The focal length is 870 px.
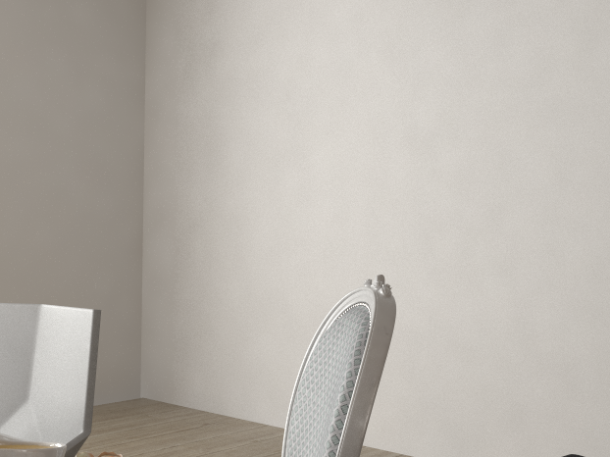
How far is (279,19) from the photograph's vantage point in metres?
4.02

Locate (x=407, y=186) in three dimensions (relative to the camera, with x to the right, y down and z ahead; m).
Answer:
(0.41, -0.17, 3.49)

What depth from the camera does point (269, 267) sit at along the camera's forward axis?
405 centimetres

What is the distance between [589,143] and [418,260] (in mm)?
849

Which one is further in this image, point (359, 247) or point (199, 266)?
point (199, 266)

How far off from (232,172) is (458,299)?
4.66ft

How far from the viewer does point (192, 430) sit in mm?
3962

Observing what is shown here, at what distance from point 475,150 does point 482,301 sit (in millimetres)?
572

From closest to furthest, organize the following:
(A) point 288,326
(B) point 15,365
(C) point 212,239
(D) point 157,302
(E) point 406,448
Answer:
(B) point 15,365 < (E) point 406,448 < (A) point 288,326 < (C) point 212,239 < (D) point 157,302

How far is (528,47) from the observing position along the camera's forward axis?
3112 mm

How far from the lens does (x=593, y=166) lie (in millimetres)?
2933

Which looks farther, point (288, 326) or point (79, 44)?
point (79, 44)

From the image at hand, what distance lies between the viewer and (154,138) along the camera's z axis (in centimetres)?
468

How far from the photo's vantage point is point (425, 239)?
11.3 feet

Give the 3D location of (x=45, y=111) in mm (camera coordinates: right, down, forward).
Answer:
(-1266, -575, 4325)

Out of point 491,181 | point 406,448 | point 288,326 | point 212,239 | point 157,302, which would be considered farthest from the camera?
point 157,302

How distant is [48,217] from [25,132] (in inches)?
16.6

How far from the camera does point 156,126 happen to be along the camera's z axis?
4.67 m

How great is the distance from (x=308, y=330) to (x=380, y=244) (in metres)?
0.56

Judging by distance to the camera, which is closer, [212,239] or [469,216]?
[469,216]

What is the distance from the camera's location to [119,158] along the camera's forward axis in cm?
463

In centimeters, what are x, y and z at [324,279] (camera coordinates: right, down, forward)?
(8, 22, 381)

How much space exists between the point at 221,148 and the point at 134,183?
656 mm
